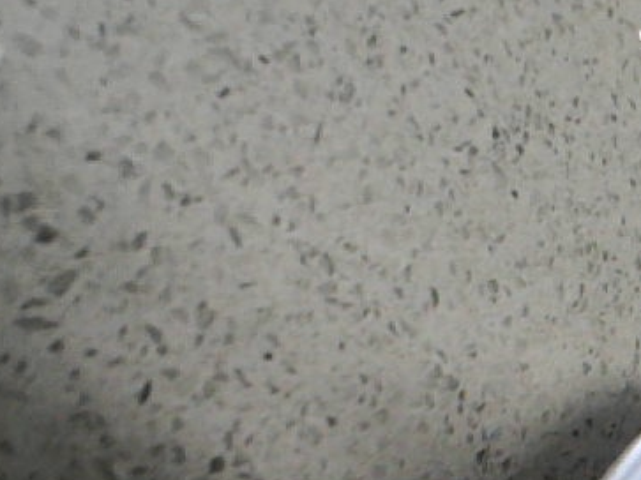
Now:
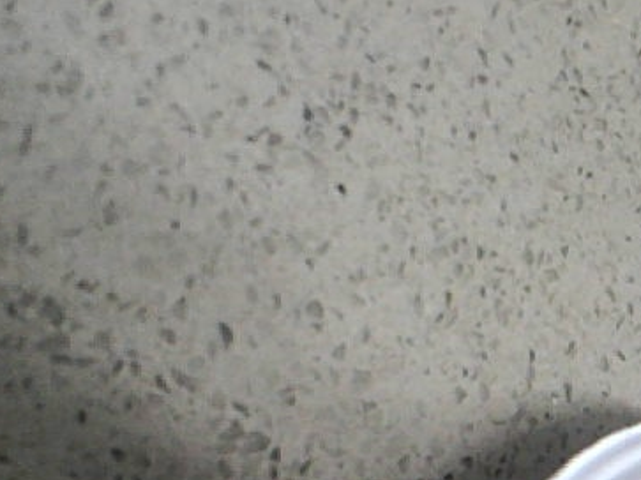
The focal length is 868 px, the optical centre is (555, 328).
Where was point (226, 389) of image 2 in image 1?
[432, 339]
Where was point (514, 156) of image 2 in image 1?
[633, 181]
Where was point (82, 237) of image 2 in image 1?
[347, 210]
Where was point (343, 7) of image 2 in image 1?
[522, 53]
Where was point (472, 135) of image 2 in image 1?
[604, 161]
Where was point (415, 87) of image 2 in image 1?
[568, 119]
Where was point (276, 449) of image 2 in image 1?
[461, 391]
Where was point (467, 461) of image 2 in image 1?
[588, 422]
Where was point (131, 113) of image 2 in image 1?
[383, 121]
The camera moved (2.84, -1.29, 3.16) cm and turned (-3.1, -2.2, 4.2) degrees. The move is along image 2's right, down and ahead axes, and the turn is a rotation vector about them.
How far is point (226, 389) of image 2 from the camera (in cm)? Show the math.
In image 1: (432, 339)
Lens distortion: small
Without the rotation = (432, 339) rotated by (3.1, 2.2, -4.2) degrees = (465, 300)
Parallax in x = 465 - 226 = 239 px
Pixels from centre = 465 - 555 = -90 px
Depth = (focal length * move right - pixels from centre * move ahead) / parallax = (868 * 2.84 - (-90) * 3.16) / 239 = (2465.12 - (-284.4)) / 239 = 2749.52 / 239 = 11.5 cm
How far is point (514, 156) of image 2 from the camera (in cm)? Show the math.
In image 1: (633, 181)
Lens distortion: small
Without the rotation = (633, 181) rotated by (3.1, 2.2, -4.2) degrees = (655, 125)
Parallax in x = 655 - 514 = 141 px
Pixels from centre = 655 - 555 = 100 px
Depth = (focal length * move right - pixels from centre * move ahead) / parallax = (868 * 2.84 - 100 * 3.16) / 141 = (2465.12 - 316) / 141 = 2149.12 / 141 = 15.2 cm
